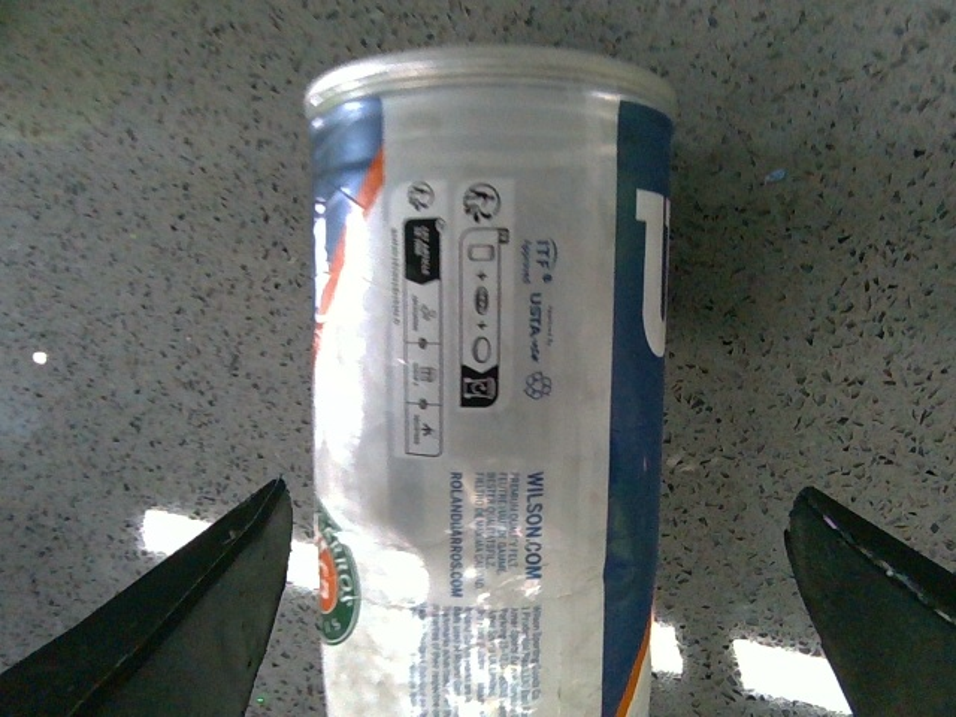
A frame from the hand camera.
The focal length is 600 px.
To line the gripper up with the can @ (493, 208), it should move 6 mm left and 45 mm up.
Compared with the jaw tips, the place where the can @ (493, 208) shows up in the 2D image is higher.
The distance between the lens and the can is 93 mm.
